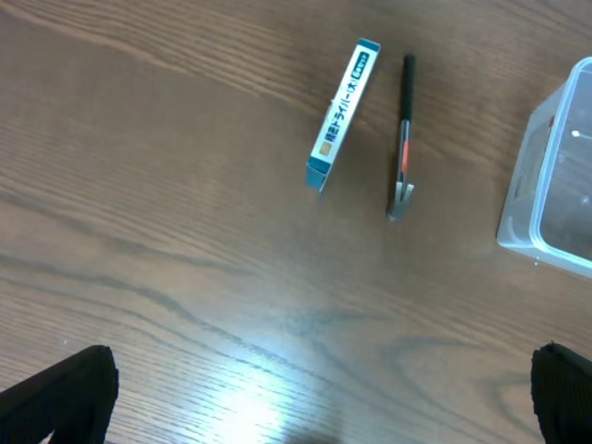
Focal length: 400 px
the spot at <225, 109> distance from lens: 44.4 centimetres
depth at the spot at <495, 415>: 38.9 centimetres
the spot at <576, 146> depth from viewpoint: 41.8 centimetres
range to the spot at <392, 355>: 40.2 centimetres
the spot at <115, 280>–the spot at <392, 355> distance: 29.3 centimetres
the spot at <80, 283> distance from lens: 42.7 centimetres
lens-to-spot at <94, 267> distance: 42.9 centimetres
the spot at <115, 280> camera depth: 42.6 centimetres
